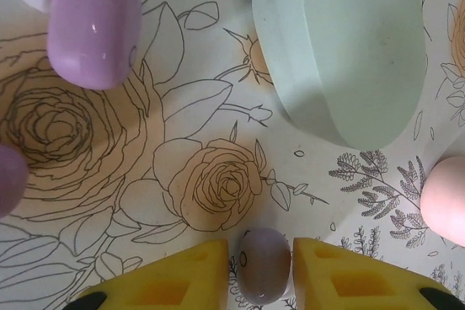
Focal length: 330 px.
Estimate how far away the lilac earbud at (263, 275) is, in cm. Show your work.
Actual size ≈ 2.1 cm
Edge pixels: (260, 227), (266, 304)
Size in the image = √((266 − 260)² + (304 − 227)²) = 77 px
Distance from the camera = focal length × actual size / size in the image = 330 × 2.1 / 77 = 9.0 cm
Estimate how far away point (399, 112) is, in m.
0.09
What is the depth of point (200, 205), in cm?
8.8
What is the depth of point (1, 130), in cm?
6.1
